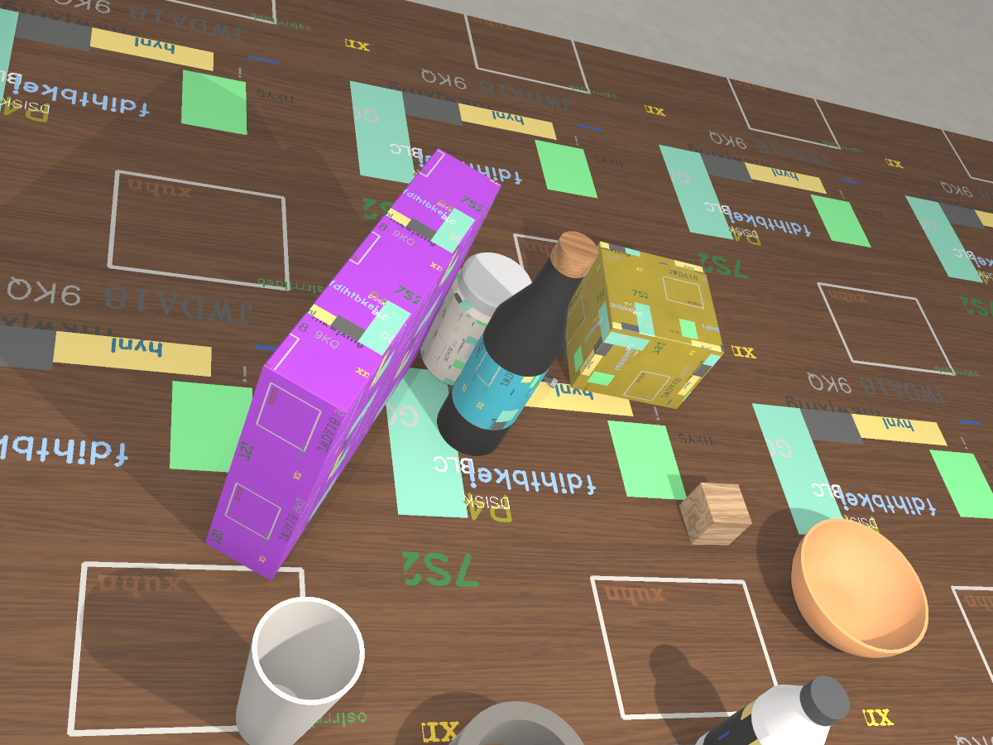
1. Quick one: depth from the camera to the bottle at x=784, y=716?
71.5 cm.
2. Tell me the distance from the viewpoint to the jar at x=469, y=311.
86.6 cm.
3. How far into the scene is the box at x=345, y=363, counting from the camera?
62.7 cm.
